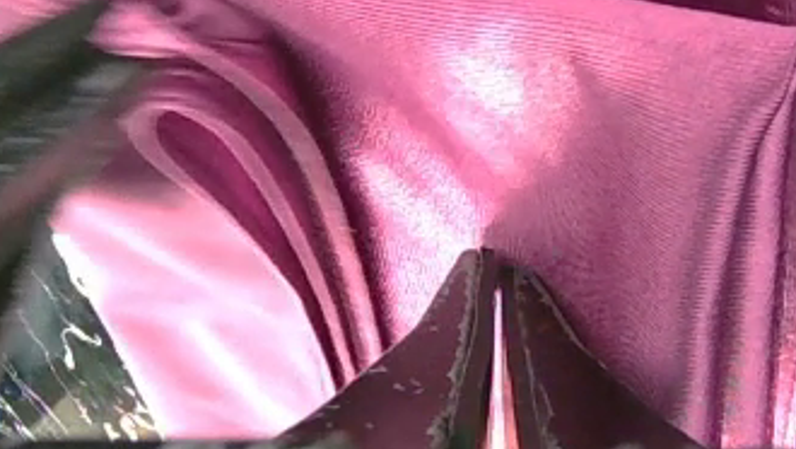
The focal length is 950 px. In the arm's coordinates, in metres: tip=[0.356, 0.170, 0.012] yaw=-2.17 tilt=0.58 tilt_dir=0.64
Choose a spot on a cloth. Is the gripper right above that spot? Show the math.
Cloth: pixel (428, 63)
Going straight down, the gripper lands at: (508, 264)
Gap right in the picture ≈ -0.007 m
Gap up in the picture ≈ 0.042 m
Picture right, in the arm's axes = (cos(yaw), sin(yaw)) = (cos(-2.17), sin(-2.17)) = (-0.564, -0.826)
Picture up, in the arm's axes = (-sin(yaw), cos(yaw)) = (0.826, -0.564)
Move = gap right * picture right + gap up * picture up = -0.007 * (-0.564, -0.826) + 0.042 * (0.826, -0.564) = (0.039, -0.018) m
Target = tip + move = (0.356, 0.170) + (0.039, -0.018) = (0.395, 0.152) m
Distance to move = sqrt(0.039^2 + (-0.018)^2) = 0.043 m
Lined up (within 0.02 m)? 0.043 >= 0.02, so no
